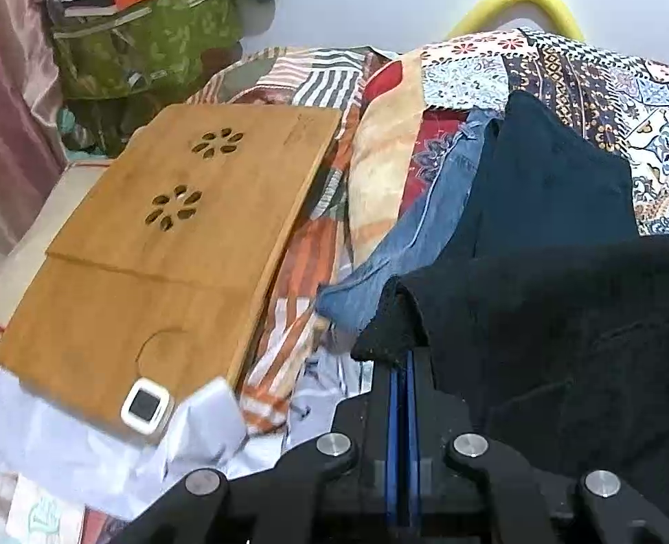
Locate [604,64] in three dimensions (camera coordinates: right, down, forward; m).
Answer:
(0.430, -0.345, 0.527)

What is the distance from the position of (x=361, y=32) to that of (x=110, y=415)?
1417 millimetres

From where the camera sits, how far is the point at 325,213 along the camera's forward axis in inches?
23.15

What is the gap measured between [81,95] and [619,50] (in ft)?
6.23

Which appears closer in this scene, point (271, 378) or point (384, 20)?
point (271, 378)

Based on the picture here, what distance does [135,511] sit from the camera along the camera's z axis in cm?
35.3

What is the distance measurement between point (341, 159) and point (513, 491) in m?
0.62

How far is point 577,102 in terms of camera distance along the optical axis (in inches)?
19.71

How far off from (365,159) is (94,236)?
1.211ft

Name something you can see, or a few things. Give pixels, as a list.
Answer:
- black pants (663,348)

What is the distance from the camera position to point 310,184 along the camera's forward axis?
0.52 metres

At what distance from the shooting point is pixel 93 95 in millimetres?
1222

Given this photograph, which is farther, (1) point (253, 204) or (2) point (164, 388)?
(1) point (253, 204)

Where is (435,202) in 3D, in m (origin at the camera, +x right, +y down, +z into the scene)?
(0.093, -0.065, 0.384)

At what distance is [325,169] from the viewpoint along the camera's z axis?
0.60m

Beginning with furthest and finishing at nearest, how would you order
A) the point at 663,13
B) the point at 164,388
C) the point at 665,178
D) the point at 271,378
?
the point at 663,13 > the point at 665,178 > the point at 271,378 > the point at 164,388

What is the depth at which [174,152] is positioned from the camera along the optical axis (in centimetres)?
58.4

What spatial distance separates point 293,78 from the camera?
2.482 feet
